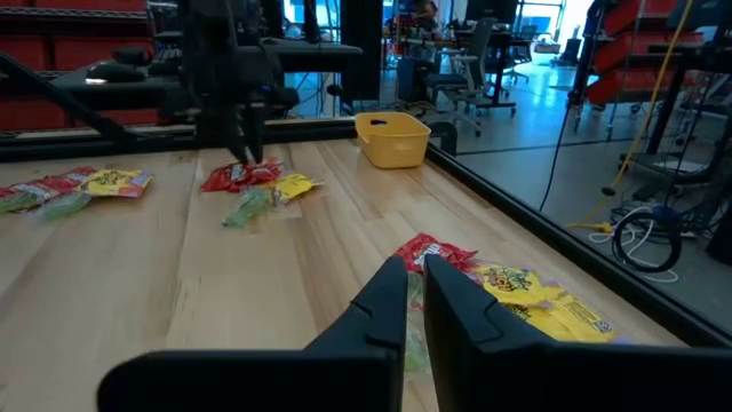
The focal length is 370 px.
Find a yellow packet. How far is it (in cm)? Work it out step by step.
Position in the image: (110, 182)
Opposite edges: (83, 182), (147, 184)
Size in the image = sqrt((147 - 83)^2 + (184 - 182)^2) = 64 px
Physical size: about 8.0 cm
Depth = focal length * physical size / size in the image = 370 * 8.0 / 64 = 46.2 cm
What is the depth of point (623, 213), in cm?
229.1
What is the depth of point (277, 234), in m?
0.422
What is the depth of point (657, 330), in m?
0.304
